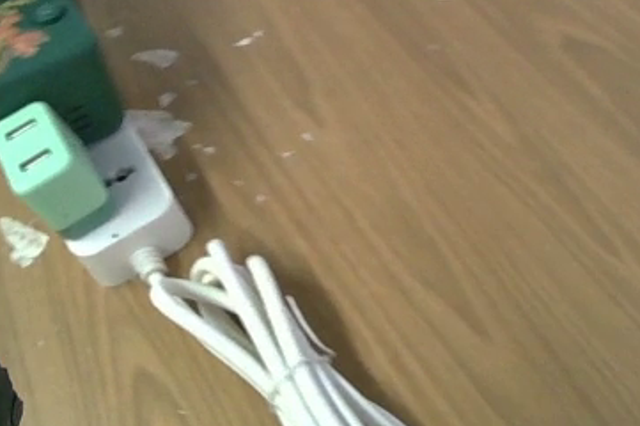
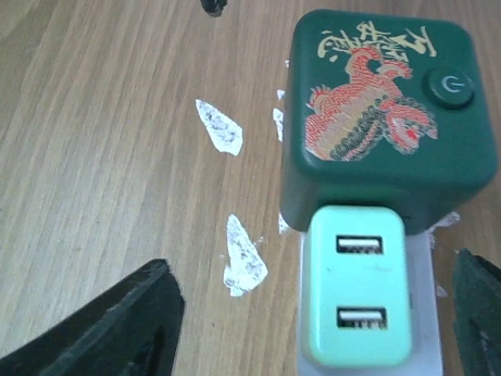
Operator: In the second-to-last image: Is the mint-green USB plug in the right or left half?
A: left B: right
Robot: A
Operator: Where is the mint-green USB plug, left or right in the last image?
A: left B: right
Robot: B
